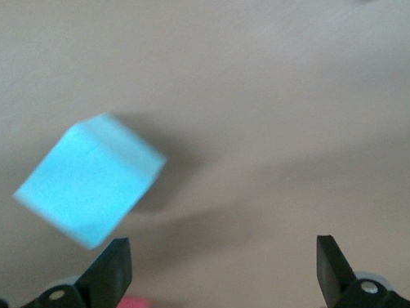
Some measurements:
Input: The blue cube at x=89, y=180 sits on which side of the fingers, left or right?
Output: left
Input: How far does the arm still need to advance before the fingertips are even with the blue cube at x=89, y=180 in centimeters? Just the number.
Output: 3.7
